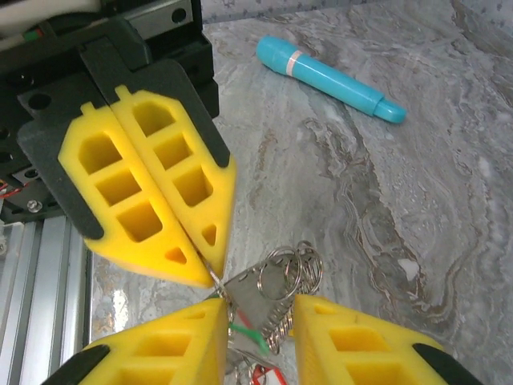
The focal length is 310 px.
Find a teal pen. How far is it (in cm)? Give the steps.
Location: (280, 55)
Edge pixels: (258, 45), (404, 118)
Span in pixels = √((404 − 258)² + (118 − 45)²) = 163 px
Real span ≈ 23.2 cm
Distance from the camera = focal length × real span / span in pixels = 310 × 23.2 / 163 = 44.1 cm
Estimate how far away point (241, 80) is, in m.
0.47
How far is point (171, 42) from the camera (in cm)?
12.9
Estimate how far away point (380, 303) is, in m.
0.28
